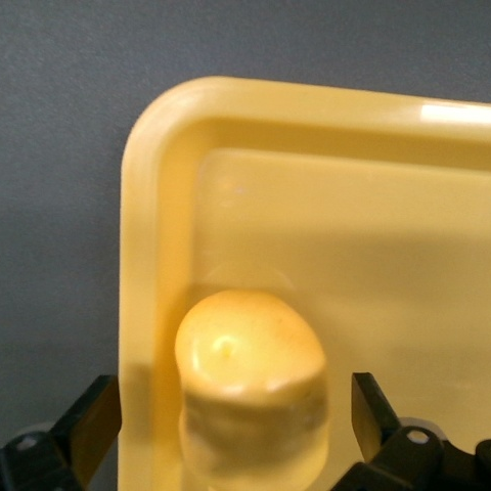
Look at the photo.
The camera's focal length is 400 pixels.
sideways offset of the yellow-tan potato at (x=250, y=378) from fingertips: Right: 0.006m.
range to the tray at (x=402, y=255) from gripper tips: 0.101m.
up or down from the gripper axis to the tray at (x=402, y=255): Up.
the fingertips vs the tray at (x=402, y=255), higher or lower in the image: Lower.
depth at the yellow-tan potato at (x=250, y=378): 0.147m.
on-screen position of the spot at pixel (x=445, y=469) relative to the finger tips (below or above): Below.
